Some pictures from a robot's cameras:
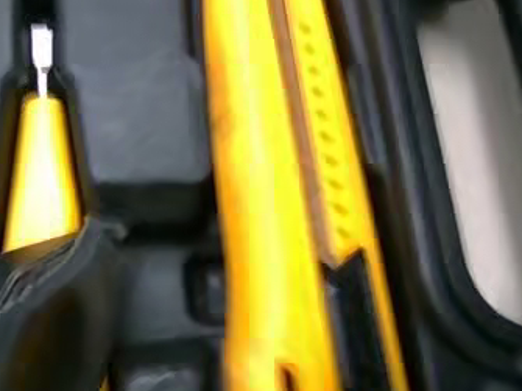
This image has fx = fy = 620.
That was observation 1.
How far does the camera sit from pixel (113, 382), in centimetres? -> 10.3
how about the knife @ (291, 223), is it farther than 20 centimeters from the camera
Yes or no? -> No.
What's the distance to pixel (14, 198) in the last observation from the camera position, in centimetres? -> 11.4
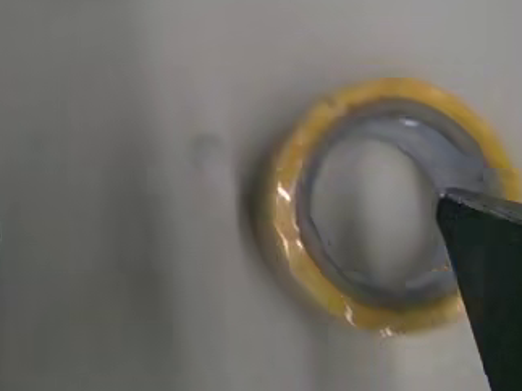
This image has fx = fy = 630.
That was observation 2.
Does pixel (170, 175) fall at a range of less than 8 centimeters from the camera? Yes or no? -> No.
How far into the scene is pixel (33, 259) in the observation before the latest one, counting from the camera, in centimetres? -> 7.7
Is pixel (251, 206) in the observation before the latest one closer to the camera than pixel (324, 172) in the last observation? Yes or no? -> Yes.
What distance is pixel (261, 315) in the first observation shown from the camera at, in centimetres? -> 10.3
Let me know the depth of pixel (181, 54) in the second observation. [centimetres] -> 13.0
